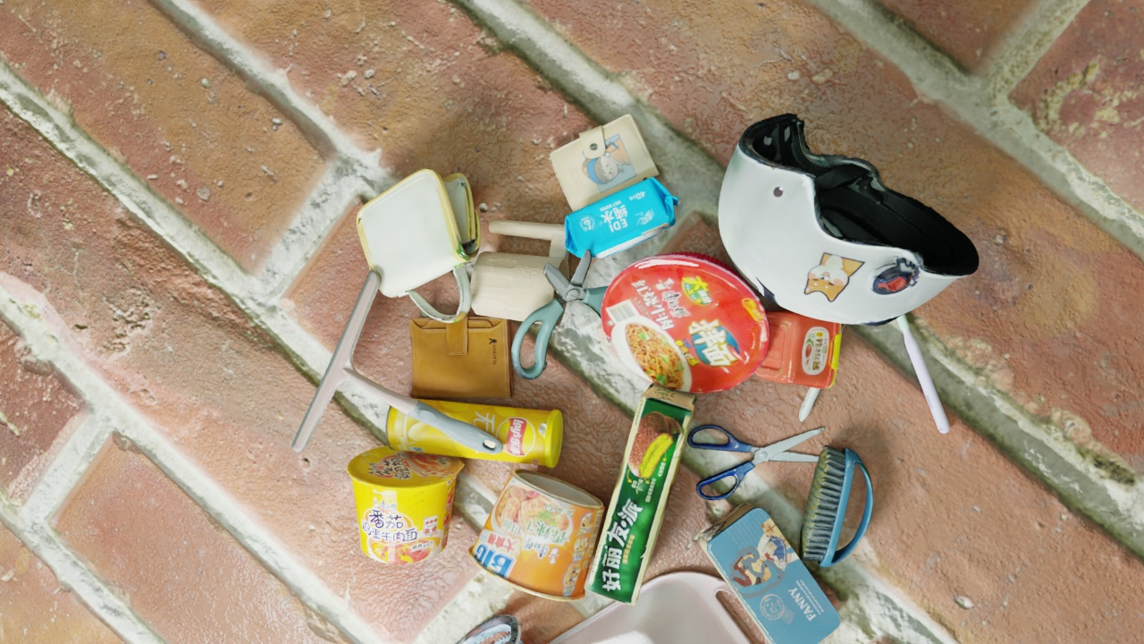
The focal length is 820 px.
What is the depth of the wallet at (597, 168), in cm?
99.8
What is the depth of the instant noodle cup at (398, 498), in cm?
102.2
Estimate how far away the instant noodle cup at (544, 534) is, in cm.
98.6
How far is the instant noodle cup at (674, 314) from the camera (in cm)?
94.1
